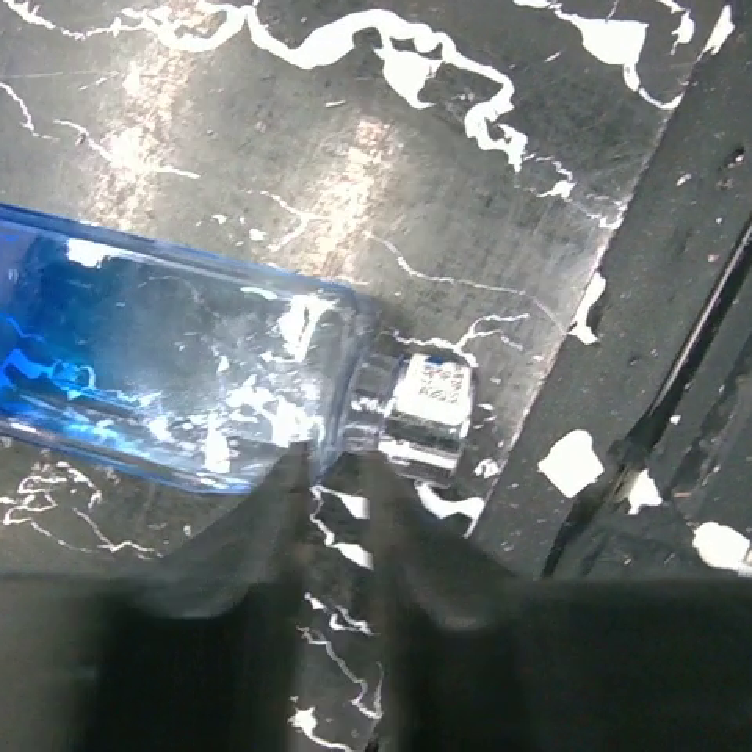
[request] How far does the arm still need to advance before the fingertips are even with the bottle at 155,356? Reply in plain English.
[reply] The bottle at 155,356: 55 millimeters.
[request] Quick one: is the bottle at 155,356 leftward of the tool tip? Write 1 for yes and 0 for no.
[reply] 1
